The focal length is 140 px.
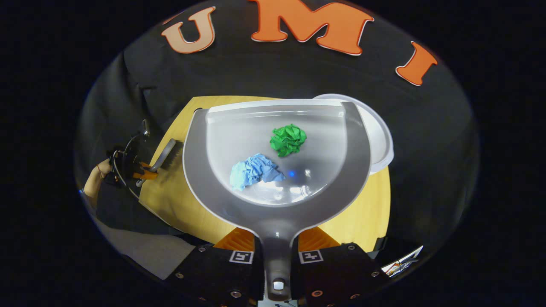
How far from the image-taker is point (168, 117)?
0.580 meters

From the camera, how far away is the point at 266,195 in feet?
0.457

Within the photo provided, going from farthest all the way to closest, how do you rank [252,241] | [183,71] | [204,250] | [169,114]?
[169,114]
[183,71]
[252,241]
[204,250]

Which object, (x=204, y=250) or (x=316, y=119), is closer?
(x=204, y=250)

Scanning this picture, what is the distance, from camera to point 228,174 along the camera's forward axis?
0.482 ft

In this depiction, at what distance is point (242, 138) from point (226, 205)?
0.286ft

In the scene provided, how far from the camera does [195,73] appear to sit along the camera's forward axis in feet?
1.437

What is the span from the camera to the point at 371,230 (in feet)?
0.790

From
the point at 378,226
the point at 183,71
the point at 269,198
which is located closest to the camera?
the point at 269,198

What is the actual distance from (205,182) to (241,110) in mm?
103

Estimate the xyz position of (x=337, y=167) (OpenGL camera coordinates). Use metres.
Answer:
(0.071, -0.013, -0.141)

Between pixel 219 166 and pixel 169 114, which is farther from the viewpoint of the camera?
pixel 169 114

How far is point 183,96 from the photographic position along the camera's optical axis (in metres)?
0.534

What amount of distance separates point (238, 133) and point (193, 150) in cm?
5.8

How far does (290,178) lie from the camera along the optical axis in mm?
143

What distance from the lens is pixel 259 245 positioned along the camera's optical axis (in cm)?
7.8

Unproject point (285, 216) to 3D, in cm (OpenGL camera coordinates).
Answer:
(1.1, -6.5, -11.9)

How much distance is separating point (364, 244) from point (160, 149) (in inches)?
29.33

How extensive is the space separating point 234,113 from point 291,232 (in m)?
0.159

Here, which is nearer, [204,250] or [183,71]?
[204,250]

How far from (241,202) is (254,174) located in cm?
3.7

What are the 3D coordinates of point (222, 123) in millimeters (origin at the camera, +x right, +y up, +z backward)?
(-66, 48, -160)

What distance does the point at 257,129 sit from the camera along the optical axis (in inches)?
6.19
